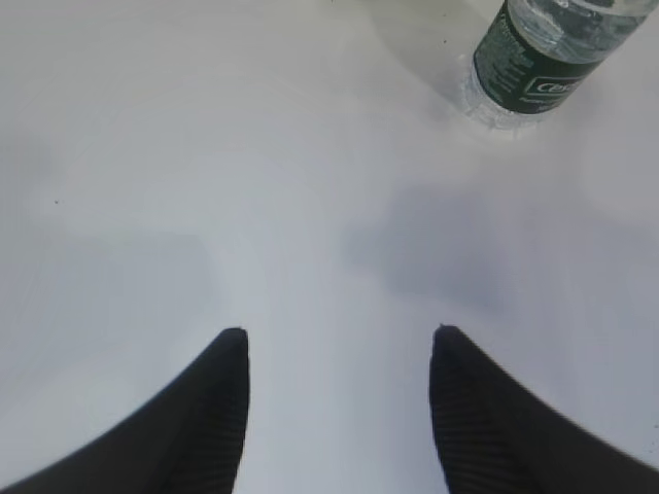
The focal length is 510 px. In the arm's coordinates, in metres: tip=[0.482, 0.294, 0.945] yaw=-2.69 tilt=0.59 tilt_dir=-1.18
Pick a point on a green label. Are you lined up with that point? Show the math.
Green label: at (527, 81)
Going straight down, the gripper lands at: (321, 354)
Error right in the image: about 0.104 m
Error up in the image: about 0.142 m
Image right, in the arm's axes = (cos(yaw), sin(yaw)) = (cos(-2.69), sin(-2.69)) = (-0.900, -0.436)
Image up, in the arm's axes = (-sin(yaw), cos(yaw)) = (0.436, -0.900)
Move = error right * image right + error up * image up = 0.104 * (-0.900, -0.436) + 0.142 * (0.436, -0.900) = (-0.032, -0.173) m
Goal = tip + move = (0.482, 0.294) + (-0.032, -0.173) = (0.450, 0.121) m
Distance to move = sqrt((-0.032)^2 + (-0.173)^2) = 0.176 m
Lined up (within 0.02 m)? 0.176 >= 0.02, so no
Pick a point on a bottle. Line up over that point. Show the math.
Bottle: at (541, 45)
Going straight down, the gripper lands at: (321, 354)
Error right in the image: about 0.100 m
Error up in the image: about 0.146 m
Image right, in the arm's axes = (cos(yaw), sin(yaw)) = (cos(-2.69), sin(-2.69)) = (-0.900, -0.436)
Image up, in the arm's axes = (-sin(yaw), cos(yaw)) = (0.436, -0.900)
Move = error right * image right + error up * image up = 0.100 * (-0.900, -0.436) + 0.146 * (0.436, -0.900) = (-0.026, -0.175) m
Goal = tip + move = (0.482, 0.294) + (-0.026, -0.175) = (0.456, 0.119) m
Distance to move = sqrt((-0.026)^2 + (-0.175)^2) = 0.177 m
Lined up already (within 0.02 m)? 0.177 >= 0.02, so no
